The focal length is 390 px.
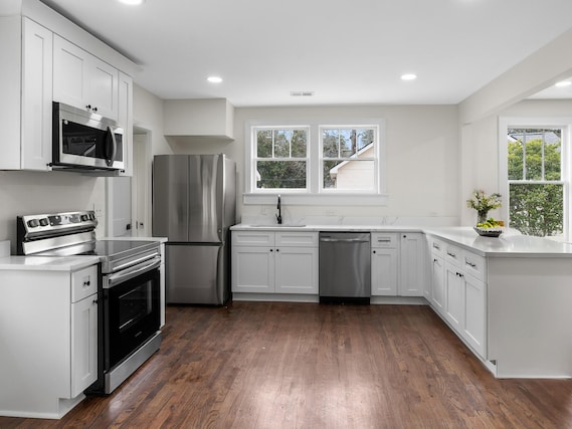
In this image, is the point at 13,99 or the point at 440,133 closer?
the point at 13,99

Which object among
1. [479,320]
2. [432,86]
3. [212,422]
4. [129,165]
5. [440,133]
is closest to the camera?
[212,422]

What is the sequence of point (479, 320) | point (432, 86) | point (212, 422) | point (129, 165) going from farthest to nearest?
point (432, 86)
point (129, 165)
point (479, 320)
point (212, 422)

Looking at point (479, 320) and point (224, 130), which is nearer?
point (479, 320)

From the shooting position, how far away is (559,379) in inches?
104

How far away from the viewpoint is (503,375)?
2693 millimetres

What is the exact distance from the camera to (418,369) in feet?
9.38

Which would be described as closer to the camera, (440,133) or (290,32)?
(290,32)

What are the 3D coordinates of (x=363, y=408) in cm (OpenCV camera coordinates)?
(46, 115, 233)

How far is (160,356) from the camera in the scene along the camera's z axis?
10.3 feet

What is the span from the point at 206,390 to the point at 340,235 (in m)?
2.48

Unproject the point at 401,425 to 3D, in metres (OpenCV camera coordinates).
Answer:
(0.63, 1.16, 2.14)

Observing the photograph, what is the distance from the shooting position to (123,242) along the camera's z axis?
3187 mm

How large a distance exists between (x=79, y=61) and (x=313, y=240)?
290cm

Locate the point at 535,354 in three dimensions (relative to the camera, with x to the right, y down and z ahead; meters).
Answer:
(1.73, 0.97, 2.68)

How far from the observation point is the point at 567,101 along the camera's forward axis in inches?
190

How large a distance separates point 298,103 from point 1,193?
3.49 metres

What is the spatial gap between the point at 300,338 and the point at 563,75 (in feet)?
9.89

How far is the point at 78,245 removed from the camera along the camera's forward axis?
307cm

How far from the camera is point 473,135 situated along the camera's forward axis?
4.93 m

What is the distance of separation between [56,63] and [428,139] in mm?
4191

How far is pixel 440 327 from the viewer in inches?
149

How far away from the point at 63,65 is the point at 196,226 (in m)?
2.24
